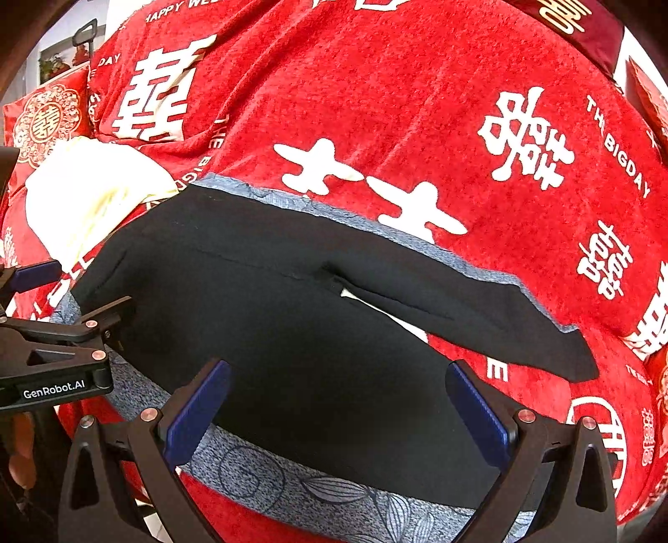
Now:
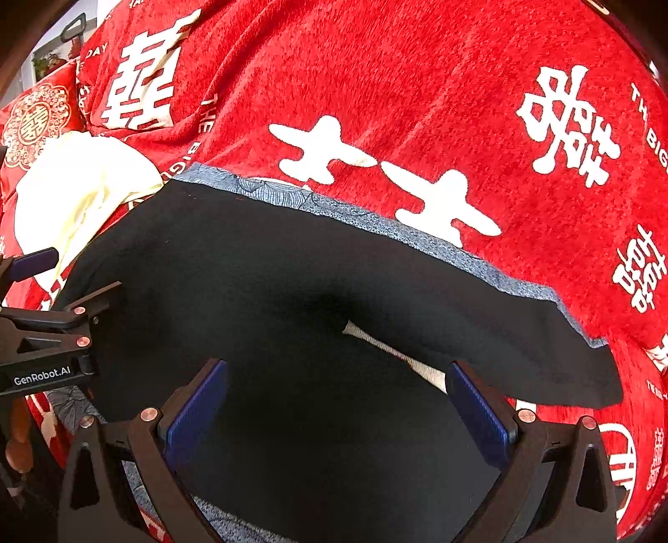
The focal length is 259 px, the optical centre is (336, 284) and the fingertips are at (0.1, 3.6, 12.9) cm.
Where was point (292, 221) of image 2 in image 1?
[297, 219]
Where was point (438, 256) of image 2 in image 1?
[413, 248]
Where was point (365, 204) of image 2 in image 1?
[353, 210]
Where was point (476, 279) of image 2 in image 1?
[446, 267]
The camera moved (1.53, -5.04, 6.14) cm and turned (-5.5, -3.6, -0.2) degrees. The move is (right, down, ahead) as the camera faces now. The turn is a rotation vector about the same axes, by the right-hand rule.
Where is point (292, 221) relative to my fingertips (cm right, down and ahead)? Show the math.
Same point in image 1: (297, 219)
Lens distortion: small
With the camera's turn undone = (297, 219) rotated by (5.5, 3.6, 0.2) degrees = (313, 192)
Parallax in y = 192 − 221 = -29 px
Pixels from centre = 192 − 284 = -92 px
Depth = (focal length × move down − pixels from centre × move ahead) ÷ parallax = (259 × (-5.04) − (-92) × 6.14) ÷ (-29) = (-1305.36 − (-564.88)) ÷ (-29) = -740.48 ÷ (-29) = 25.5 cm
Right of the camera ≈ -4.5 cm
Down from the camera ≈ -6.4 cm
From the fingertips = (right, down, depth) − fingertips = (-4.5, -6.4, 25.5) − (0.1, 3.6, 12.9) = (-4.6, -10.0, 12.6) cm
Would closing now pinch that exact spot? no
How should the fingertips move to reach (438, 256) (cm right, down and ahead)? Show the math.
Same point in image 1: (413, 248)
Lens distortion: small
With the camera's turn undone = (413, 248) rotated by (5.5, 3.6, 0.2) degrees = (433, 221)
Parallax in y = 221 − 256 = -35 px
Pixels from centre = 221 − 284 = -63 px
Depth = (focal length × move down − pixels from centre × move ahead) ÷ parallax = (259 × (-5.04) − (-63) × 6.14) ÷ (-35) = (-1305.36 − (-386.82)) ÷ (-35) = -918.54 ÷ (-35) = 26.2 cm
Right of the camera ≈ 11.0 cm
Down from the camera ≈ -3.0 cm
From the fingertips = (right, down, depth) − fingertips = (11.0, -3.0, 26.2) − (0.1, 3.6, 12.9) = (10.9, -6.6, 13.3) cm
Would closing now pinch that exact spot? no
